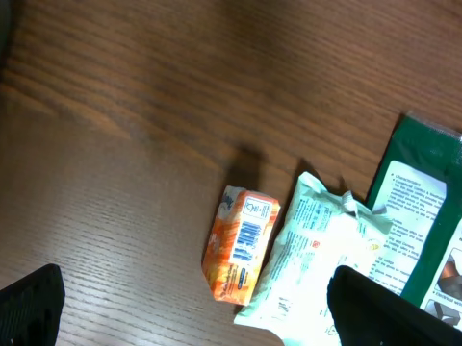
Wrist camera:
### If the gripper shifted slightly left, as seen from its camera, would its distance to the pale green pouch become smaller or larger?
larger

### On which side should I place a label so it stays clear of the pale green pouch, left or right?
left

